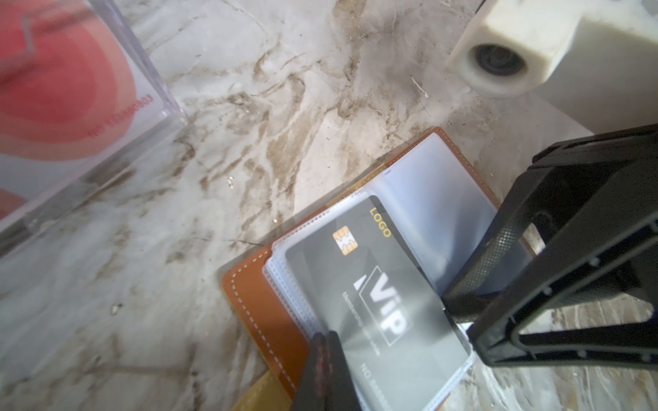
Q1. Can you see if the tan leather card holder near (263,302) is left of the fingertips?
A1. yes

